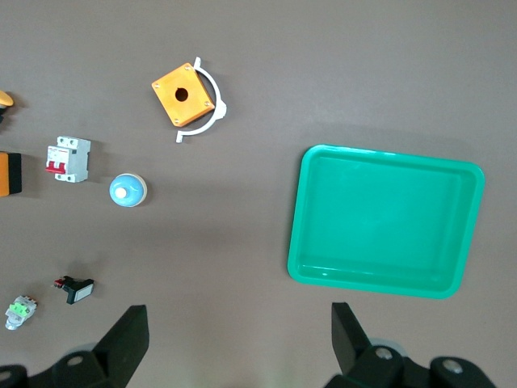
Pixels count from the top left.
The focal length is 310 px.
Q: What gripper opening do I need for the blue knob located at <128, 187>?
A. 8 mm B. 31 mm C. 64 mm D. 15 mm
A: C.
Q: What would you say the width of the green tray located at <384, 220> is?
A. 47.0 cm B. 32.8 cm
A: B.
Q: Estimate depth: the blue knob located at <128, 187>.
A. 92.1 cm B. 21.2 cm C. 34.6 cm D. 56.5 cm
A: D.
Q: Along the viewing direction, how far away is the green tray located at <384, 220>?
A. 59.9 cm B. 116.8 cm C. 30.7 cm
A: A.
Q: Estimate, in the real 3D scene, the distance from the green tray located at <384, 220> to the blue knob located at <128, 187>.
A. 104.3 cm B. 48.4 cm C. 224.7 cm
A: B.
